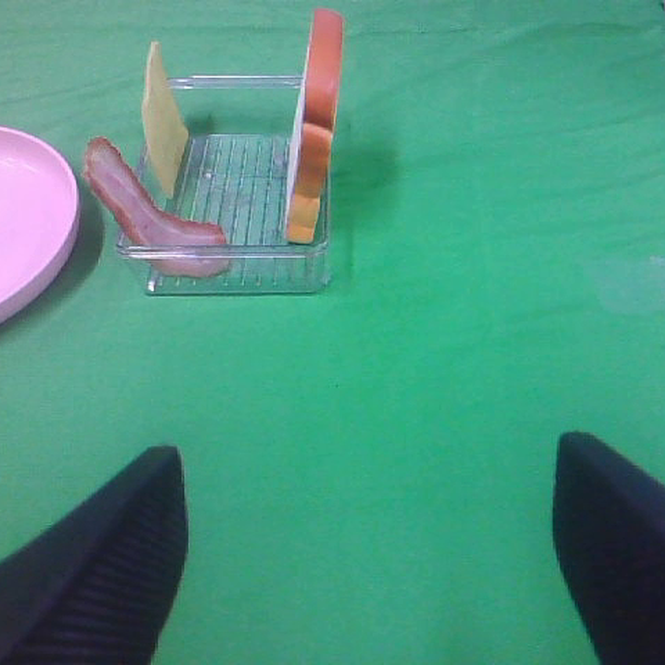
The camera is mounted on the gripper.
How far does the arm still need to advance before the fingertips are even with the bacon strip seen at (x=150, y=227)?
About 33.9cm, forward only.
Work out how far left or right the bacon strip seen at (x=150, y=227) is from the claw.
12.9cm left, approximately.
